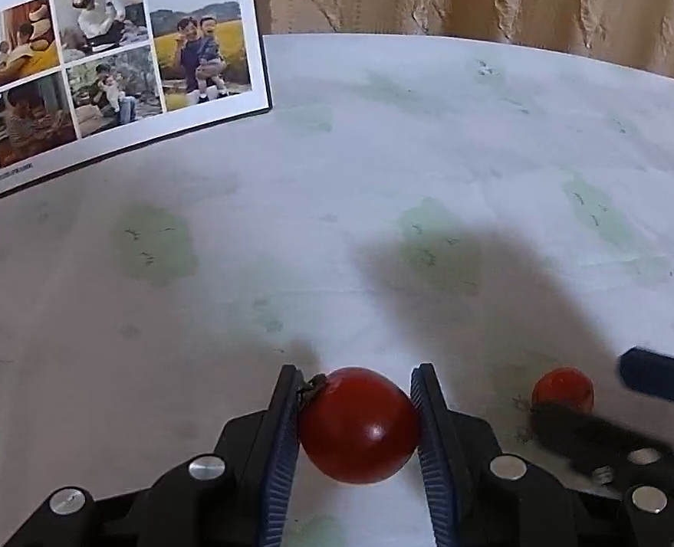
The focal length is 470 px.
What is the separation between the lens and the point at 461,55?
0.419m

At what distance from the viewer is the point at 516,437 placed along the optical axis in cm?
17.1

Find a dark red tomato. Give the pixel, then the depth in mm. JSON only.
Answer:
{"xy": [359, 425], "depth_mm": 102}

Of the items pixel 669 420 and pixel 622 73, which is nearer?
pixel 669 420

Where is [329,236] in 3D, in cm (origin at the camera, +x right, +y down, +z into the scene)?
(-0.4, -2.0, 24.8)

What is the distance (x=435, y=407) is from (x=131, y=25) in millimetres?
305

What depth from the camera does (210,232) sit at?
248 mm

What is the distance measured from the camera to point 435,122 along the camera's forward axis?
1.109ft

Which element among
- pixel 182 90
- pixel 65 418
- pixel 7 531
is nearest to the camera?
pixel 7 531

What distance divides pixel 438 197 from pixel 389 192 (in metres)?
0.030

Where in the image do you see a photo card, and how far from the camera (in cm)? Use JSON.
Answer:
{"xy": [71, 75], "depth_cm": 26.0}

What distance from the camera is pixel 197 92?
31.0cm

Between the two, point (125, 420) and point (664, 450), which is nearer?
point (664, 450)

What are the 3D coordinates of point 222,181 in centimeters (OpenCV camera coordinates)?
(-7.0, -5.6, 28.0)

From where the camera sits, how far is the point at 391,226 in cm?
25.6

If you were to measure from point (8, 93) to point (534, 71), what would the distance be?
1.546ft

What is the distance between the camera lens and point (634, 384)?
0.166 meters

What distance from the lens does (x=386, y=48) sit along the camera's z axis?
0.406 metres

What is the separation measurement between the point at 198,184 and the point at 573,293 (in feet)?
0.738
